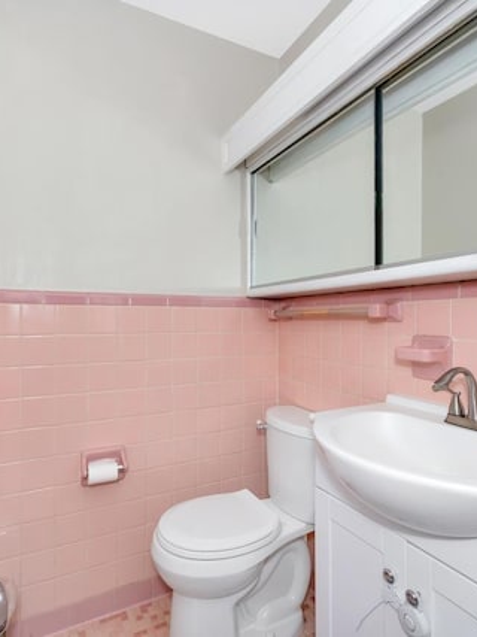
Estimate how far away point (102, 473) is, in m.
1.312
